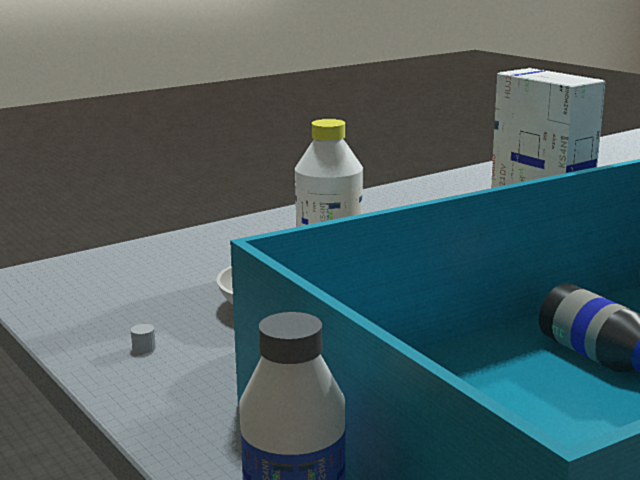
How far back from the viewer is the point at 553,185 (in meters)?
0.722

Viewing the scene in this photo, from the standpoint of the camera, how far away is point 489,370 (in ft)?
2.189

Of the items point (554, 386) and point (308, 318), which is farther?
point (554, 386)

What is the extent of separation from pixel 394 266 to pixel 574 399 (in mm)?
155

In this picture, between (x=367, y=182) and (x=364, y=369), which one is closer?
(x=364, y=369)

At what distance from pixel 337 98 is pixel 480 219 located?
4.417 m

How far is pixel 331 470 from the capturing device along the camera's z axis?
439mm

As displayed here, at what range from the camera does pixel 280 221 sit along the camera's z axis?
1008 mm

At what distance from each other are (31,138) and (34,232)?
1398 millimetres

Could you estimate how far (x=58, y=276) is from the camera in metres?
0.860

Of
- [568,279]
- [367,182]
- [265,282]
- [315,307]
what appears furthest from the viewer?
[367,182]

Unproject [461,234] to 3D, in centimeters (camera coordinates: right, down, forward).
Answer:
(10.7, -0.4, 68.6)

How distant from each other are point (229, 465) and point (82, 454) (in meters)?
1.252

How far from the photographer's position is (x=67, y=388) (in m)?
0.655

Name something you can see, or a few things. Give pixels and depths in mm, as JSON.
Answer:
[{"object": "bottle", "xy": [292, 406], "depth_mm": 423}]

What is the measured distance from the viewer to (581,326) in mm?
664

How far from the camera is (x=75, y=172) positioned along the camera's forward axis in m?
3.631

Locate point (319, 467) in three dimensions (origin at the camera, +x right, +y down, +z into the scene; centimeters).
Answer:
(0.0, 10.8, 43.3)
